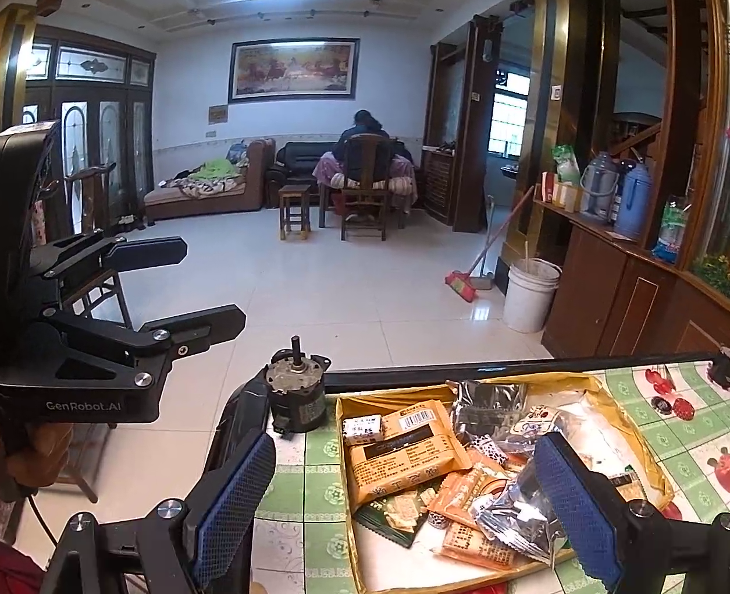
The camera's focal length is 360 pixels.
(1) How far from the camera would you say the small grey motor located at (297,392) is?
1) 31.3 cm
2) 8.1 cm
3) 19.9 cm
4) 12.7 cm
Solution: 1
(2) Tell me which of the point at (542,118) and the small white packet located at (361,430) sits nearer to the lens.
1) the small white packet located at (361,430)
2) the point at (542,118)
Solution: 1
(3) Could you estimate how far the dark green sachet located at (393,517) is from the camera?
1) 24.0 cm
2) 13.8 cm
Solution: 1
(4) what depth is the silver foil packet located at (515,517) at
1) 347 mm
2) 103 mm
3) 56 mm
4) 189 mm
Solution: 4
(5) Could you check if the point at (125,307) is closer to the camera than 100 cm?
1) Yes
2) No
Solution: 2
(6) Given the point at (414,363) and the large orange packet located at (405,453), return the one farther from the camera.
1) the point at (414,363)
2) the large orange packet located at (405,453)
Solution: 1
